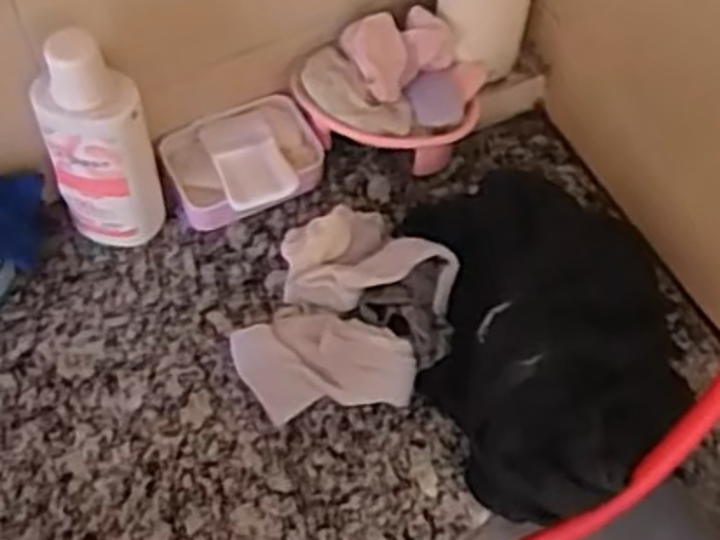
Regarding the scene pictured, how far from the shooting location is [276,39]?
32.99 inches

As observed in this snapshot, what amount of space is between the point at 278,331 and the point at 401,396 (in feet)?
0.35

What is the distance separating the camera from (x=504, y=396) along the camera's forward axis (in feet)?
2.34

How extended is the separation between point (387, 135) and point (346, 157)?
0.08 m

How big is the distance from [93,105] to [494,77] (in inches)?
14.07

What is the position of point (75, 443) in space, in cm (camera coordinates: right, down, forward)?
(-21.5, 13.2, 75.6)

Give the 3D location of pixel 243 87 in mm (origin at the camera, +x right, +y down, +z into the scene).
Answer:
(-101, -157, 866)

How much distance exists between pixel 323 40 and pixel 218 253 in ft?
0.66

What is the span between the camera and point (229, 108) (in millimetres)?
877

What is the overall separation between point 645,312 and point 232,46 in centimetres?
38.4

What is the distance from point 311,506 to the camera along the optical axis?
74.1cm

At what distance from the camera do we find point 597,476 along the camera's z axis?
27.91 inches

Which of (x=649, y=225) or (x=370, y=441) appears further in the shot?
(x=649, y=225)

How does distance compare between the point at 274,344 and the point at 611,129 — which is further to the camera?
the point at 611,129

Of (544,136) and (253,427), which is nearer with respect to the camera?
(253,427)

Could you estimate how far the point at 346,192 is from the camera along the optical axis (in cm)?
88.8

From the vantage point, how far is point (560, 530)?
0.75m

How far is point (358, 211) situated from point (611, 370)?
24.7 cm

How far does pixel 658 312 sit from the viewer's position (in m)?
0.76

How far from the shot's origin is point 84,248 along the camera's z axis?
847 mm

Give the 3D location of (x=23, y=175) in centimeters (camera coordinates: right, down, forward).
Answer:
(-27.3, -7.7, 80.6)
